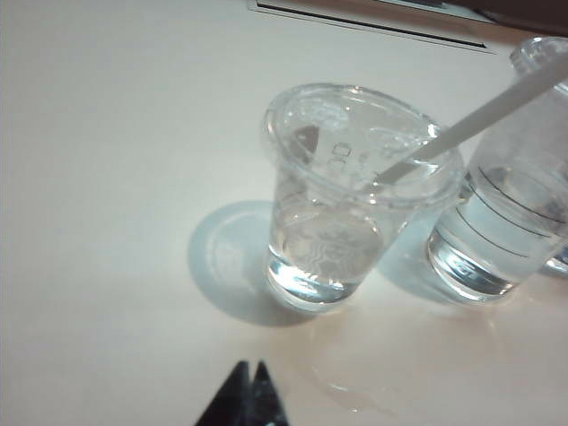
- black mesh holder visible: no
- cup pixel: (346, 177)
